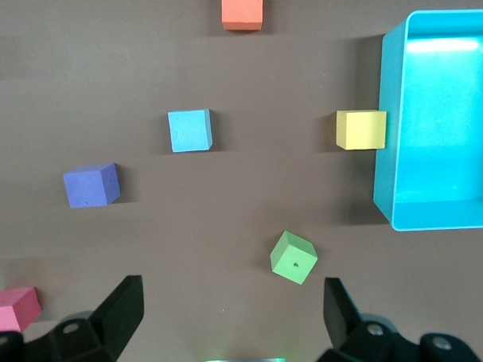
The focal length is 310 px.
Query: Test item: indicate whether the green cube is located left or right of the gripper. Tell me briefly.
Result: The green cube lies to the gripper's right.
Query: Along the gripper's pointing direction, would the green cube lie beyond a 50 cm advance? Write 1 for yes and 0 for no.
Result: 0
